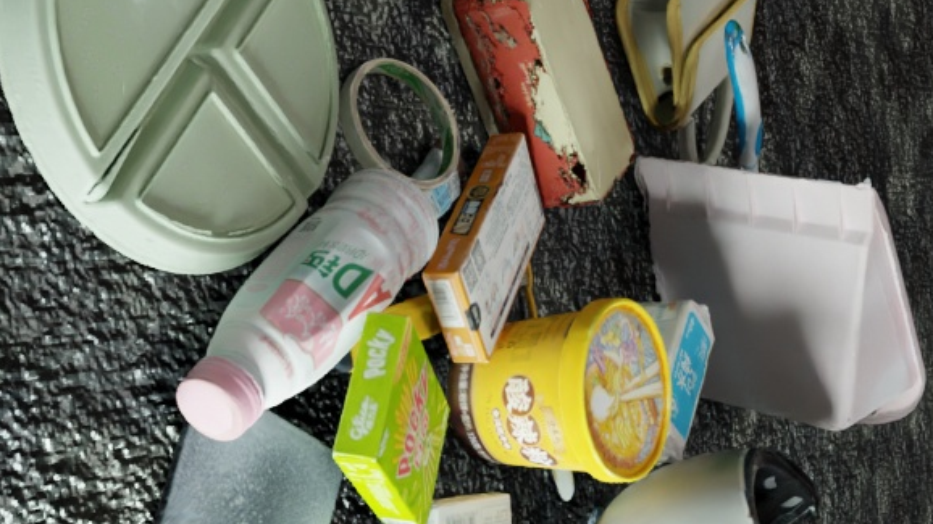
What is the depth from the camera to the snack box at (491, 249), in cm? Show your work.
Opposite edges: (527, 143), (447, 345)
Real size parallel to the image plane ≈ 14.2 cm
Size in pixels = √((527 − 447)² + (345 − 143)²) = 217 px
Focal length ≈ 1480 px
Distance = focal length × real size / size in pixels = 1480 × 14.2 / 217 = 96.8 cm
